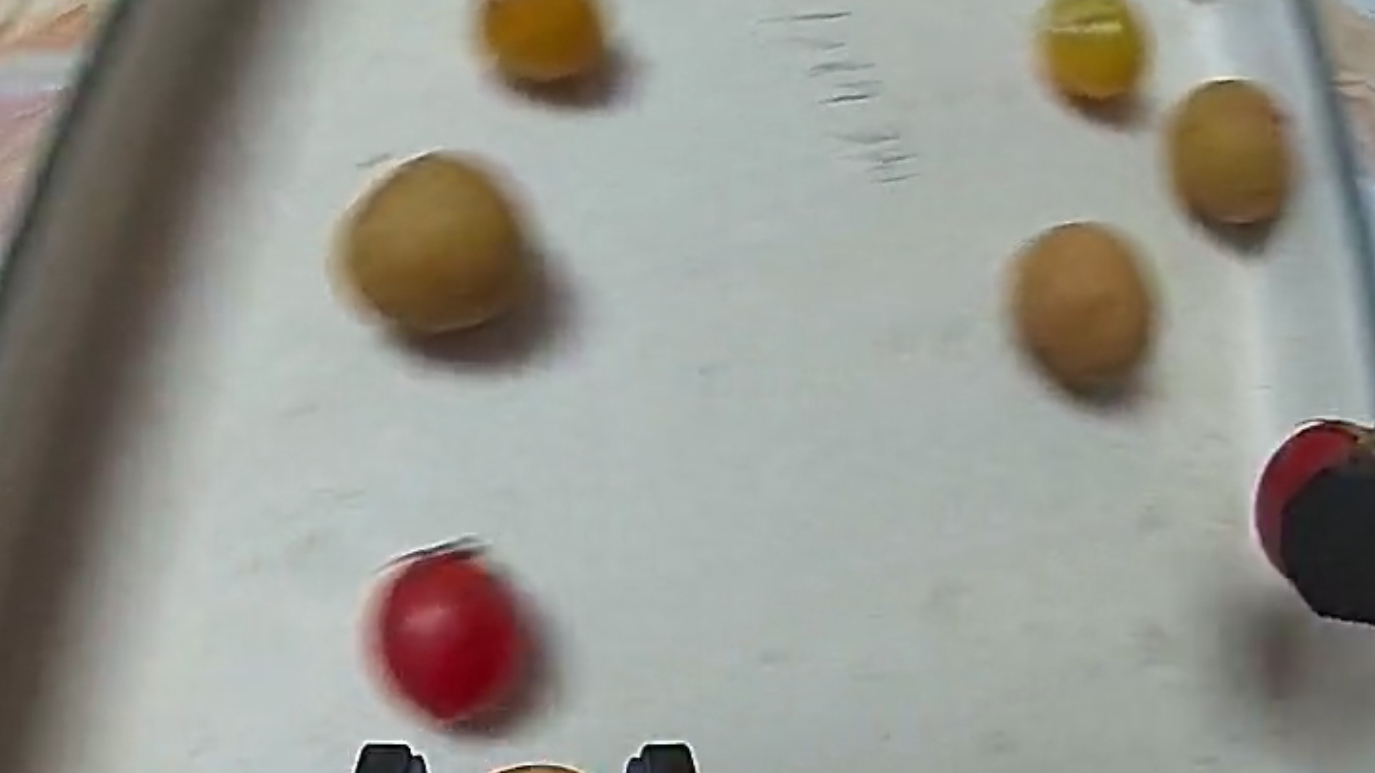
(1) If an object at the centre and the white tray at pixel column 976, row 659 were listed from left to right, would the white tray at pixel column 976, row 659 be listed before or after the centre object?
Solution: after
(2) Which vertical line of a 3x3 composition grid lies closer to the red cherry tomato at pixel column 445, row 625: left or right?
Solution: left
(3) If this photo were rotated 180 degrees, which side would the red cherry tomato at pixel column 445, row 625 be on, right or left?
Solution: right
